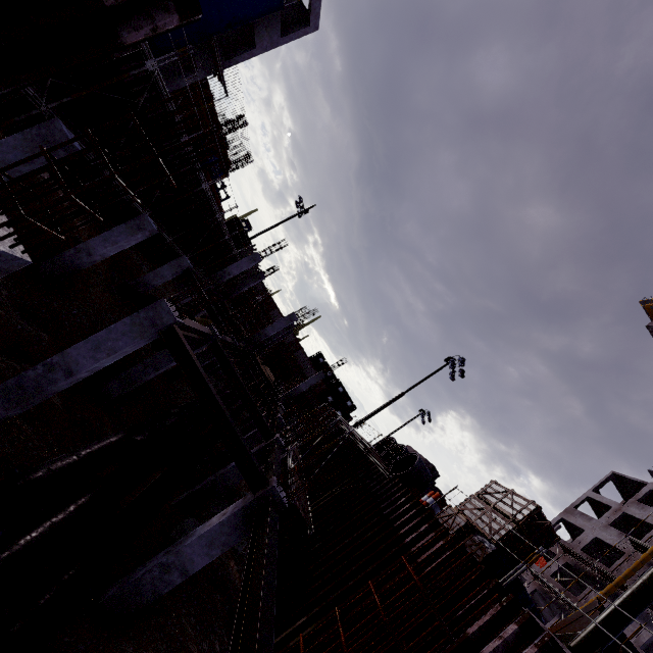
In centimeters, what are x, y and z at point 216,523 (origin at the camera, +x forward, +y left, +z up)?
(720, 242, -435)

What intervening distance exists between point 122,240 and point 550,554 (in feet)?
158

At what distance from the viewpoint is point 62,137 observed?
25.2ft

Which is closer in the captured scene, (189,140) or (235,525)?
(189,140)

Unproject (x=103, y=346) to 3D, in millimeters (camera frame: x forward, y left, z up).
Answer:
(7297, 4982, -445)

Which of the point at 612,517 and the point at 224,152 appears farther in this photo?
the point at 612,517

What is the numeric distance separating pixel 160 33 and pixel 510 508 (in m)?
14.2

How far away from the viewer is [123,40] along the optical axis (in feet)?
15.0

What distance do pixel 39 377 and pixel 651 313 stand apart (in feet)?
220

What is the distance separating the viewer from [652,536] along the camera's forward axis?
29.2m

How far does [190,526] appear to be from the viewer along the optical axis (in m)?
9.93

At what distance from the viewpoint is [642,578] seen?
6555 millimetres

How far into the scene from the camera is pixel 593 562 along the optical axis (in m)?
28.4

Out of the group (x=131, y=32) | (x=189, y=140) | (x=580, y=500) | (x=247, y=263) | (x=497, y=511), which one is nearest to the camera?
(x=189, y=140)

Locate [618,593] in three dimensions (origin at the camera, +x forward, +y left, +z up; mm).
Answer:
(26953, -24131, -22026)

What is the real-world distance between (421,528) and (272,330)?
1537 centimetres

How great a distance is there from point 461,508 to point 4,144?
16.5m

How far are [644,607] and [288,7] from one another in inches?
1264

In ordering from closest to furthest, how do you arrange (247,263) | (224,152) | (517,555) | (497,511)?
(517,555), (497,511), (247,263), (224,152)

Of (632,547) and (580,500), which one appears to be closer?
(632,547)

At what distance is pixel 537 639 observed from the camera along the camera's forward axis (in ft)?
19.9

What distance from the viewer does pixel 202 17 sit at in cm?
1575

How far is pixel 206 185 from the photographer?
63.7 feet
